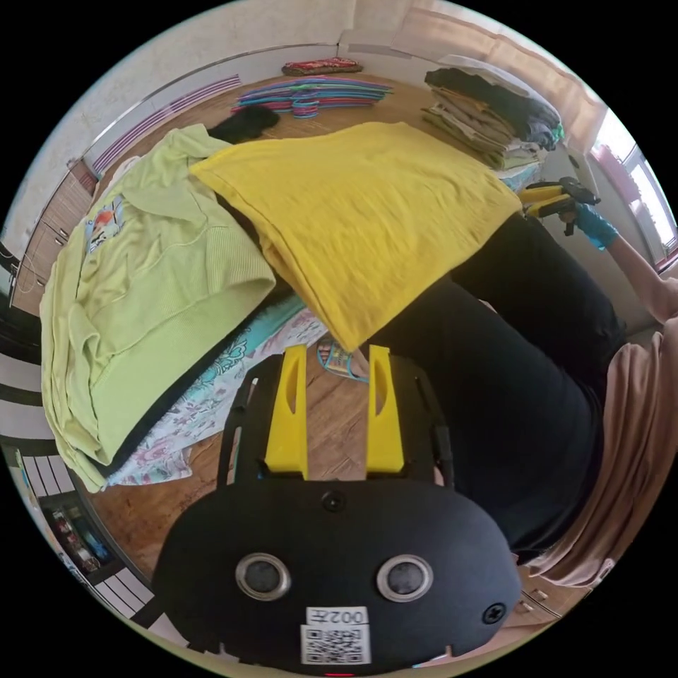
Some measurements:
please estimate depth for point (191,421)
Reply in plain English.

Roughly 26.4 centimeters from the viewpoint.

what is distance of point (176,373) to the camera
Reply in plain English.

Close to 17.6 centimeters.

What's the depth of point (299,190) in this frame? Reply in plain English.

It's about 18.2 centimeters away.

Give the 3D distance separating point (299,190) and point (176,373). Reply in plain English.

Roughly 24.7 centimeters in a straight line.

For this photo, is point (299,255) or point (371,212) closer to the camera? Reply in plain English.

Pretty sure it's point (299,255).

